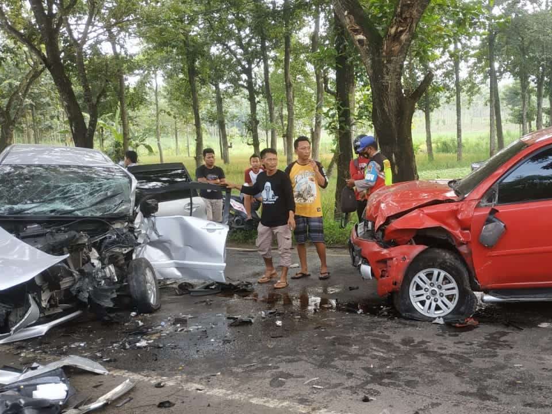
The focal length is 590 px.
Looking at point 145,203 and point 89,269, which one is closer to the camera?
point 89,269

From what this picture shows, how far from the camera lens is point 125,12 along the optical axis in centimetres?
1815

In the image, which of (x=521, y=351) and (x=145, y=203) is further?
(x=145, y=203)

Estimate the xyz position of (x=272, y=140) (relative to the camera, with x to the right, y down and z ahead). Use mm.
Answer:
(-196, -3860, 34085)

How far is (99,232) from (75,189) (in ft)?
2.48

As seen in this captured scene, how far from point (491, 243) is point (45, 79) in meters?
50.9

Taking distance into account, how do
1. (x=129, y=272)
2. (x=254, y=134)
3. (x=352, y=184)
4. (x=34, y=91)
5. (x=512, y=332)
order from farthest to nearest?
(x=34, y=91) → (x=254, y=134) → (x=352, y=184) → (x=129, y=272) → (x=512, y=332)

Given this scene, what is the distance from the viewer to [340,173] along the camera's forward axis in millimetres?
12158

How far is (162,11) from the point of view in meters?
20.0

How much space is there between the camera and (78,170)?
711 cm

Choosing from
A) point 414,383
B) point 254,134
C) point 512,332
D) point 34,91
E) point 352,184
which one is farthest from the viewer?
point 34,91

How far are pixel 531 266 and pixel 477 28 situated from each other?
859cm

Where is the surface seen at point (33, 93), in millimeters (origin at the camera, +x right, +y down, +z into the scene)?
(-18098, -8510, 45496)

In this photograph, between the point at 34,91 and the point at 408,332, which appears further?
the point at 34,91

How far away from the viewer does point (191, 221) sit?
709cm

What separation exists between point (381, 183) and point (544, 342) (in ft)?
11.2

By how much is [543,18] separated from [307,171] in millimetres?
30366

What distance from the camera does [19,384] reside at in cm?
408

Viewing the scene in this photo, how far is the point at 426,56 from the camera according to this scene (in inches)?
460

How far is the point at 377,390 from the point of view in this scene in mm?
3991

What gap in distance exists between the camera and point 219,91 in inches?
1346

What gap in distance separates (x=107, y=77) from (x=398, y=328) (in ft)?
61.0

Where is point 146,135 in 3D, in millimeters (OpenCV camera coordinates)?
(-8290, -4562, 38529)
